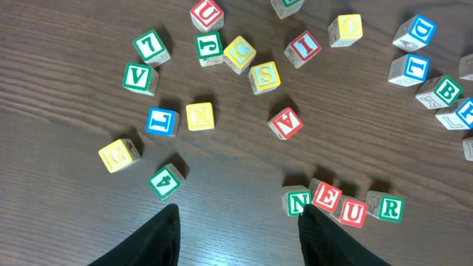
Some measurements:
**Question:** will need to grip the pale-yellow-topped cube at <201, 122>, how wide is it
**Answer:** Just about 2.9 centimetres.

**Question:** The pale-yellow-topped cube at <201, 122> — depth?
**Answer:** 28.3 centimetres, roughly.

